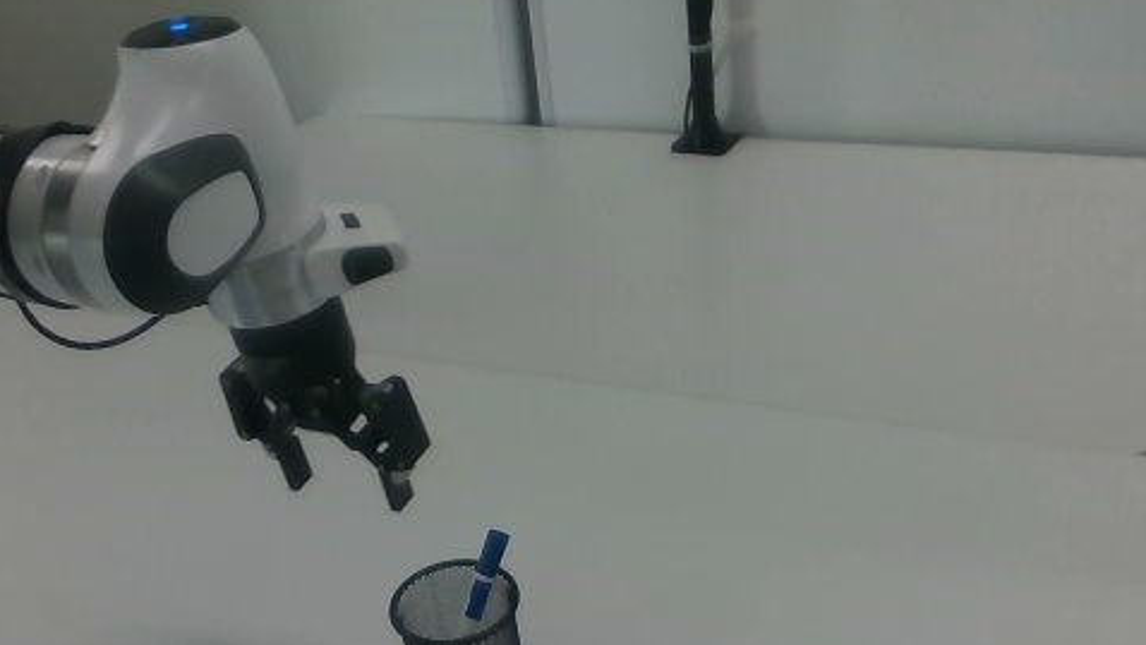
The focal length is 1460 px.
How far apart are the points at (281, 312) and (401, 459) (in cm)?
13.1
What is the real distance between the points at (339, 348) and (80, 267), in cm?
20.0
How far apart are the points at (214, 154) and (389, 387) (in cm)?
20.5
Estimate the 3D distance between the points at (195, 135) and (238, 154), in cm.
2.7
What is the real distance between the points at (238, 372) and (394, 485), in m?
0.132
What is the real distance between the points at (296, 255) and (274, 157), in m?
0.062
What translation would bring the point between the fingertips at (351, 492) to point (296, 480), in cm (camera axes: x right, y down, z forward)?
-4.1, -0.8, 1.3
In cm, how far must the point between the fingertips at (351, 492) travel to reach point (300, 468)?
4.4
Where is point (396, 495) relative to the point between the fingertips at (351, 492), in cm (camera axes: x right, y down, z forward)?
3.5, 0.0, -3.6
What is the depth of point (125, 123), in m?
0.786
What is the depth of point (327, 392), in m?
0.952
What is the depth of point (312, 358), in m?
0.921
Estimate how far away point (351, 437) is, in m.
0.960
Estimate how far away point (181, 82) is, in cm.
79.6
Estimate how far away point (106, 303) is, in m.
0.797
